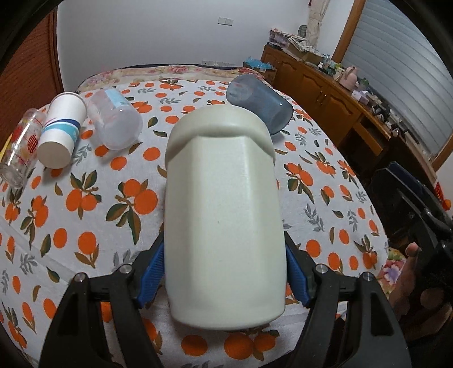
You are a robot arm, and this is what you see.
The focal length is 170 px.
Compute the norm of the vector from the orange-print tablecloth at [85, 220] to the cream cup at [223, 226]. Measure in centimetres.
roughly 14 centimetres
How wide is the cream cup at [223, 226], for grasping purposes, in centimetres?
roughly 7 centimetres
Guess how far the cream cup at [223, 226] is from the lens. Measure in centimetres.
roughly 8 centimetres
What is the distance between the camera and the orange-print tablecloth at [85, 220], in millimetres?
roughly 127 millimetres
